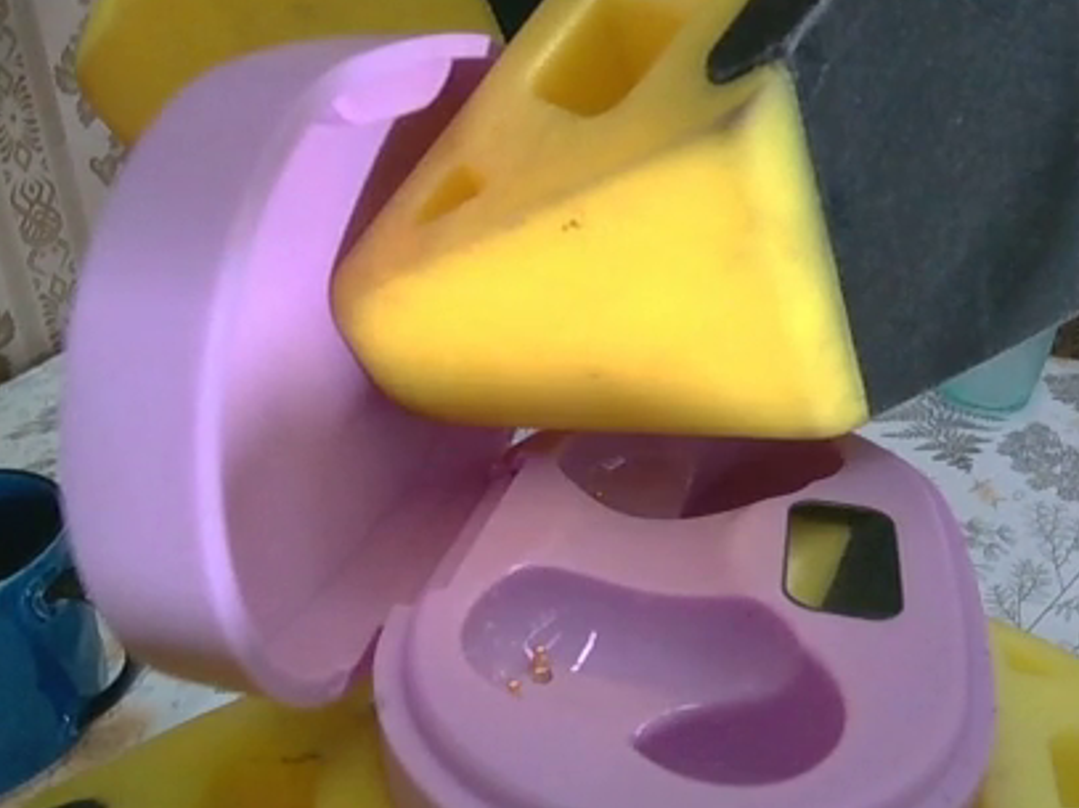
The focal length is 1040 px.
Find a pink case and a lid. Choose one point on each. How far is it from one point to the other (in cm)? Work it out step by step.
Pink case: at (637, 743), depth ≈ 6.0 cm
Lid: at (255, 504), depth ≈ 6.1 cm
Gap in the image plane ≈ 2.6 cm
Depth gap = 6.1 − 6.0 = 0.1 cm
Distance = √(gap in the image plane² + depth gap²) = √(2.6² + 0.1²) = 2.6 cm
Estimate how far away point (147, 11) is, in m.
0.128
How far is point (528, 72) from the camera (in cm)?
7.6
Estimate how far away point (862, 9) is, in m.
0.064
